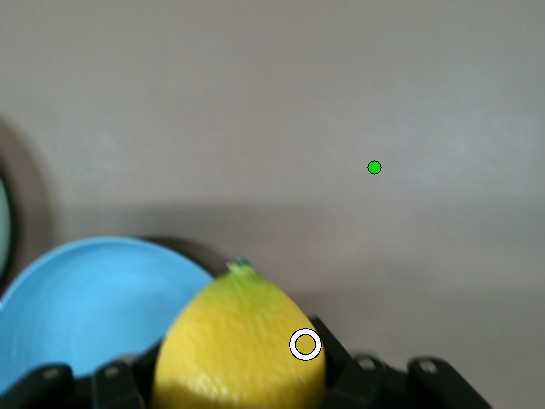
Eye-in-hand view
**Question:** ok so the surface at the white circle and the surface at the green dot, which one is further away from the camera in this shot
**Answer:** the surface at the green dot

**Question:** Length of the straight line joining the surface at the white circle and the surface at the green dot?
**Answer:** around 0.141 meters

